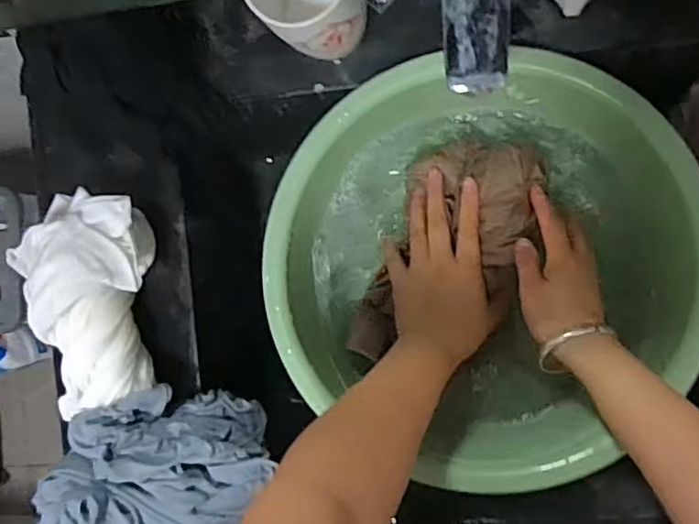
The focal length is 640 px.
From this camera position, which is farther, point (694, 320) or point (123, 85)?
point (123, 85)

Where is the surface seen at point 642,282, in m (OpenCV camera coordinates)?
(0.243, 0.017, 0.520)

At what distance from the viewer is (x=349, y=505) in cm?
34.1

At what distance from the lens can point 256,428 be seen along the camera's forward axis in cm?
54.9

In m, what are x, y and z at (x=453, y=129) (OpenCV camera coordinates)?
(0.097, -0.122, 0.587)

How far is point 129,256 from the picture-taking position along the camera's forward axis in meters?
0.511

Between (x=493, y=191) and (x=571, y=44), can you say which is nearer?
(x=571, y=44)

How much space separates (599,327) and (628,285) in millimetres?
94

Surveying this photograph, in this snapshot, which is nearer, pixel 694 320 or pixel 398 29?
pixel 694 320

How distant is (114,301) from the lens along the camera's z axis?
1.722 ft

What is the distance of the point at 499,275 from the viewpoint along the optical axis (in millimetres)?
553

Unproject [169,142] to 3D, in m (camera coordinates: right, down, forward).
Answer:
(-0.152, -0.101, 0.545)

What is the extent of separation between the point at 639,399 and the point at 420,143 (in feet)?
0.971

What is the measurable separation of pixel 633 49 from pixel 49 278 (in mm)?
484

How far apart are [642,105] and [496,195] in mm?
132

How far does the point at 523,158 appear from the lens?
54.5cm

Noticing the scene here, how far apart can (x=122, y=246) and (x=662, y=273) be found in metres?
0.426

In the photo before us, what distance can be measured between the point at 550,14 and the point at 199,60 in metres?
0.290

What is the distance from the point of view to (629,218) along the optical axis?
0.520 meters

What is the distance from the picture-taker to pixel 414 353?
1.523ft

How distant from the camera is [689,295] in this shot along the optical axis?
0.472 meters
